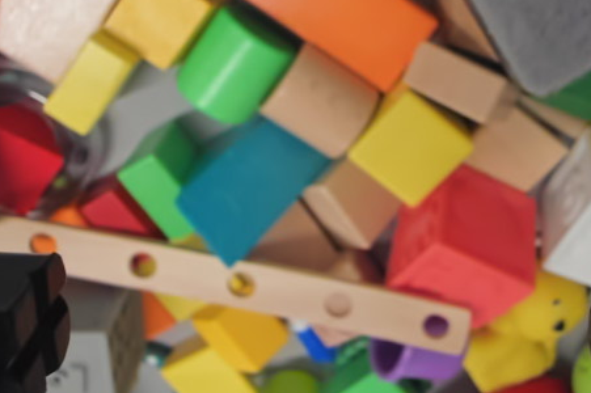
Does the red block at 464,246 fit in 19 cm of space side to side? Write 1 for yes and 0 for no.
1

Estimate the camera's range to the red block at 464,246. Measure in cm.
30.9 cm

